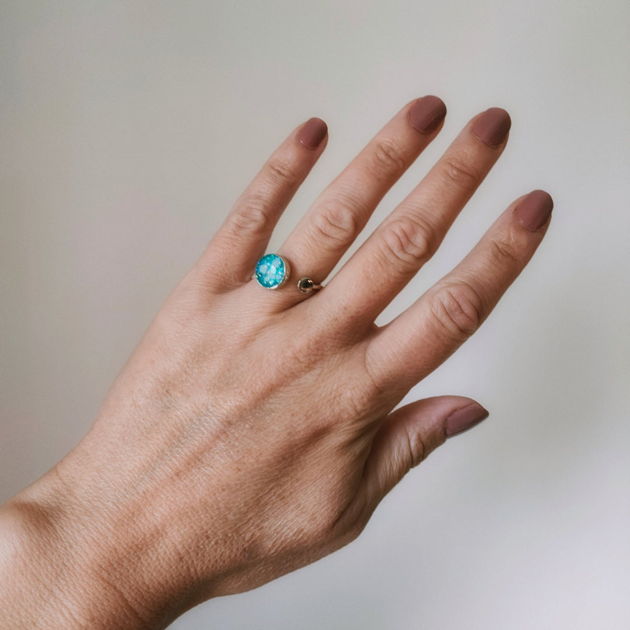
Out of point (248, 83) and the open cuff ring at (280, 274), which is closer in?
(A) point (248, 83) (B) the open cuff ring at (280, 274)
B
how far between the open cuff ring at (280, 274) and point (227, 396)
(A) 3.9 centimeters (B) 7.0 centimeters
A
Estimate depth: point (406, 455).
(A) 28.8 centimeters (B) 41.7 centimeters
A
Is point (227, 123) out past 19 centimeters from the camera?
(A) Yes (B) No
A
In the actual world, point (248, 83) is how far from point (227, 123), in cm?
1.7 centimeters
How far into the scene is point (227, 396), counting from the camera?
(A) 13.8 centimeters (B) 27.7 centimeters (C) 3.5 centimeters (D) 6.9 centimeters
B
